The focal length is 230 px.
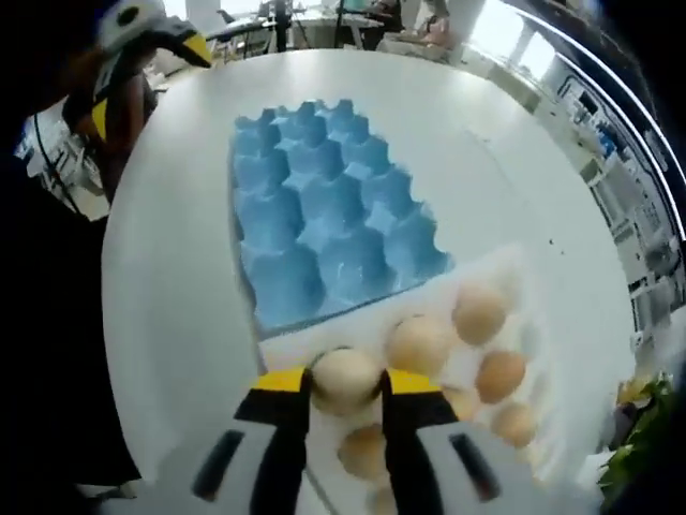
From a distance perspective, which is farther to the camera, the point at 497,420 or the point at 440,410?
the point at 497,420

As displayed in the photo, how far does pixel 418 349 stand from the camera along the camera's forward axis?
11.8 centimetres

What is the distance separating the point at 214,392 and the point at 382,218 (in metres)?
0.183

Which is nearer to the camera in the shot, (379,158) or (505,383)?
(505,383)

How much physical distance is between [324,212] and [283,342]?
0.097 metres

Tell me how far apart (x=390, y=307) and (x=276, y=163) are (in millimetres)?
150

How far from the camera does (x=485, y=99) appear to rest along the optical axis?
0.415 m

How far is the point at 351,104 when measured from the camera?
0.751 feet

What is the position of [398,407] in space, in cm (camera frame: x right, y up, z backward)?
(2.0, -5.5, -7.2)

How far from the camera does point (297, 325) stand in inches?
5.08

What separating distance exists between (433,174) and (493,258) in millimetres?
123

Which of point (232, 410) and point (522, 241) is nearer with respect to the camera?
point (232, 410)

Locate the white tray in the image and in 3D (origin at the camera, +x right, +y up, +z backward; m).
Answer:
[516, 268], at (0.158, -0.004, -0.166)

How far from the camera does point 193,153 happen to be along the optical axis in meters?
0.213

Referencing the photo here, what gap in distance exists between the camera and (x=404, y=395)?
79 mm

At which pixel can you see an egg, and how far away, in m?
(344, 378), 0.095 m

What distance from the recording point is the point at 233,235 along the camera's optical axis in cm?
17.8

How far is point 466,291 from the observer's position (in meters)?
0.146

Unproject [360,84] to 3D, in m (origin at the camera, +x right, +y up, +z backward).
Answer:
(0.027, 0.330, -0.317)
